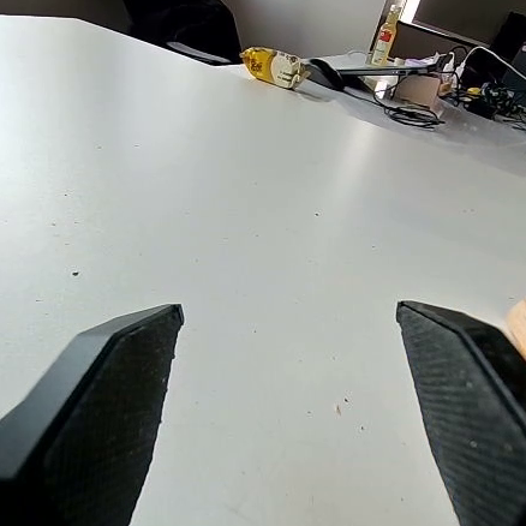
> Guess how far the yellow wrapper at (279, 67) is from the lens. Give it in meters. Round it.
approx. 0.56 m
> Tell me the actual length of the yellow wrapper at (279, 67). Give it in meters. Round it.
approx. 0.11 m
